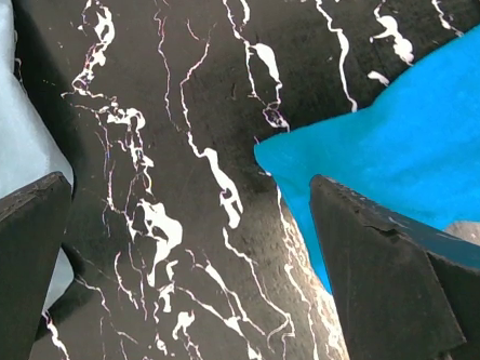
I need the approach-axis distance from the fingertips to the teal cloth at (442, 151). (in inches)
Close to 1.1 inches.
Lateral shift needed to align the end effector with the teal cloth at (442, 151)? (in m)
Maybe 0.108 metres right.
